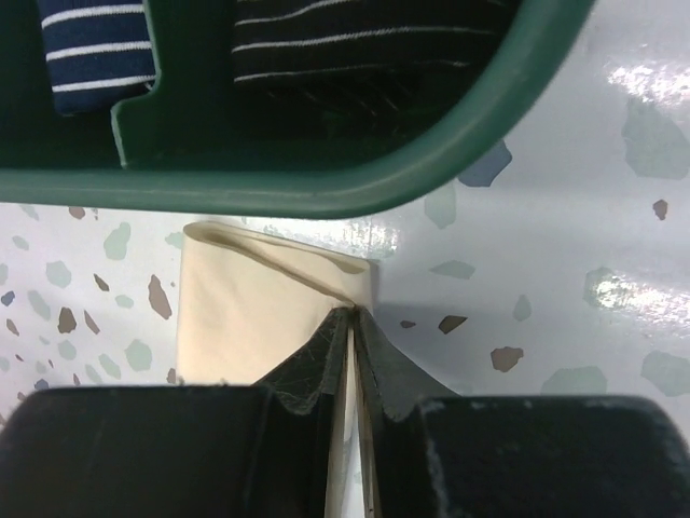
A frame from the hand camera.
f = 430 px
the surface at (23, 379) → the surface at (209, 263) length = 192 millimetres
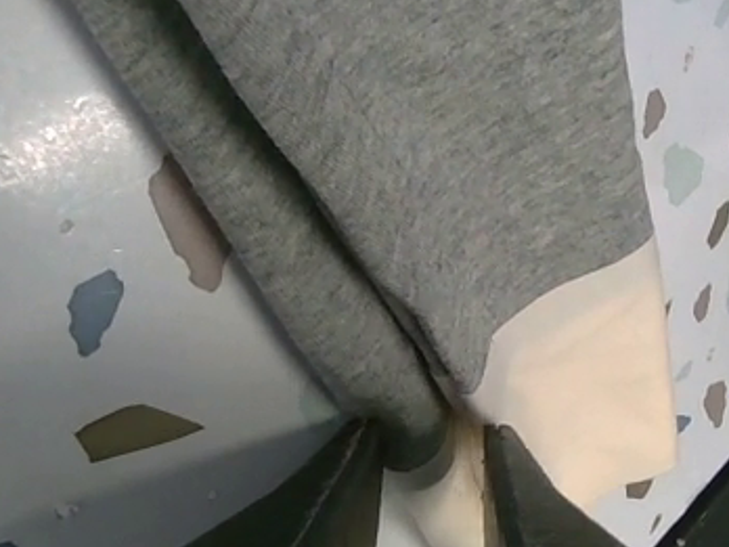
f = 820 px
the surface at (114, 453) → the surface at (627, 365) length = 118 millimetres
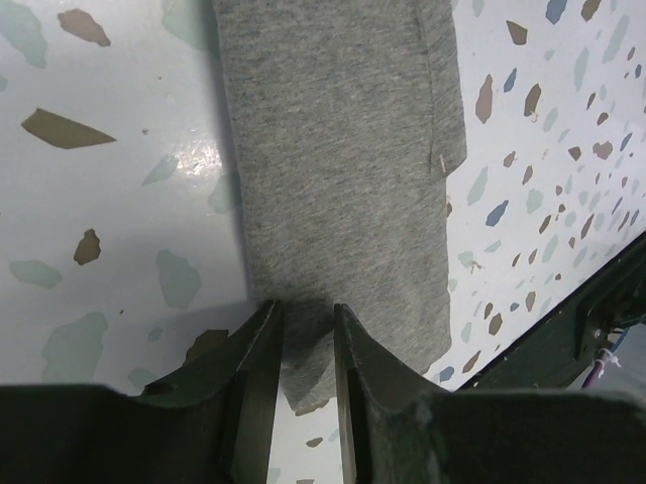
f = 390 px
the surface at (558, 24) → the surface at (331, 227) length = 157 millimetres
